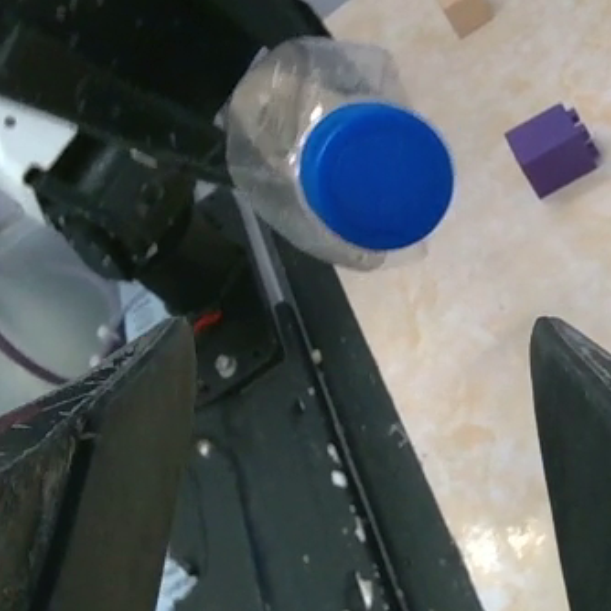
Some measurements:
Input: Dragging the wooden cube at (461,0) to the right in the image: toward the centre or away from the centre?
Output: Away from the centre.
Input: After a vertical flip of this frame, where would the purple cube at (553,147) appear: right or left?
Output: Right.
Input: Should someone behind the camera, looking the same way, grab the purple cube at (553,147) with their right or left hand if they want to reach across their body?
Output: Left.
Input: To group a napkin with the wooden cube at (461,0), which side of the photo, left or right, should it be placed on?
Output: Right.
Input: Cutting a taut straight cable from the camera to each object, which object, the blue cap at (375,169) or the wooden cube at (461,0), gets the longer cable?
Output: The wooden cube.
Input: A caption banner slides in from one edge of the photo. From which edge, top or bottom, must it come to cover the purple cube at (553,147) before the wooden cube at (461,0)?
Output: Bottom.
